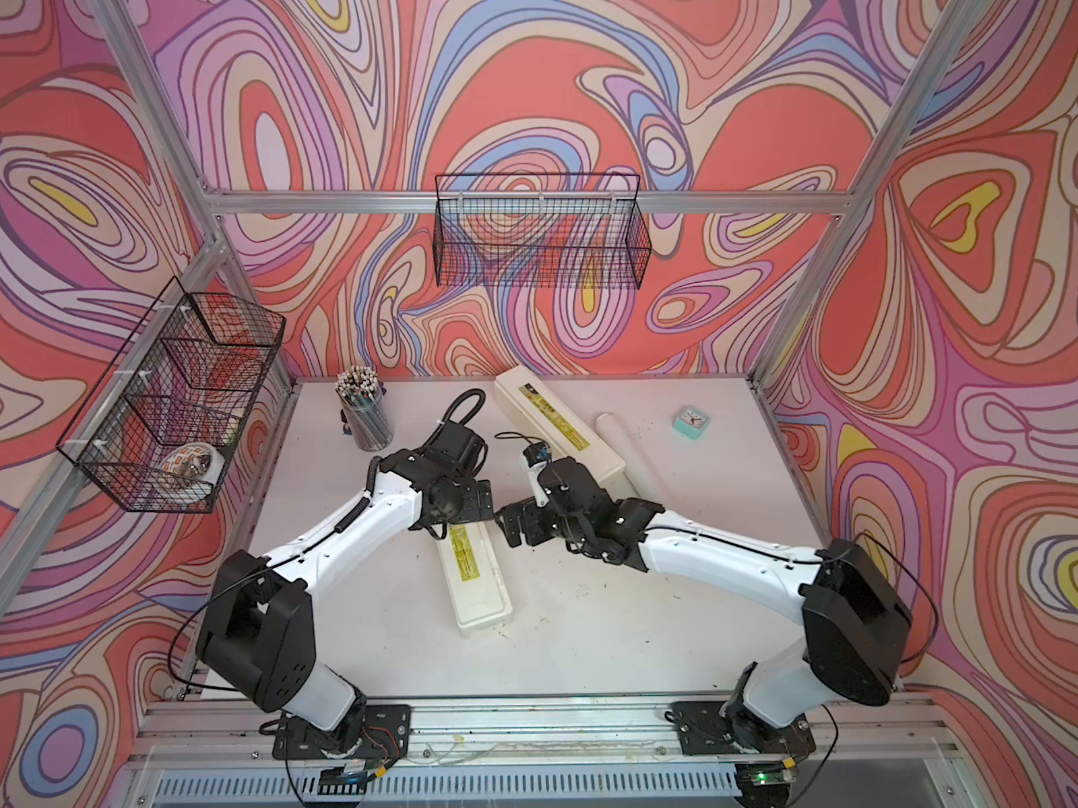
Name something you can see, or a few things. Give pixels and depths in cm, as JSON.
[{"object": "patterned bowl in basket", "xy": [202, 460], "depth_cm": 74.0}, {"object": "cup of pencils", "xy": [362, 391], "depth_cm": 95.6}, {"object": "small teal box", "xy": [690, 422], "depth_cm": 111.2}, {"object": "aluminium rail at front", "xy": [174, 737], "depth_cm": 76.2}]
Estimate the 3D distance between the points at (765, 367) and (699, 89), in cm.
66.6
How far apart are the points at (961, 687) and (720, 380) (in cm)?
74.1
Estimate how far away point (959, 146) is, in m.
0.732
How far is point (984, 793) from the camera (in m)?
0.699
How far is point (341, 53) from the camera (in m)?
0.763
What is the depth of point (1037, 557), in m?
0.613
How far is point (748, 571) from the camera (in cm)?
49.2
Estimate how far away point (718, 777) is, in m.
0.718
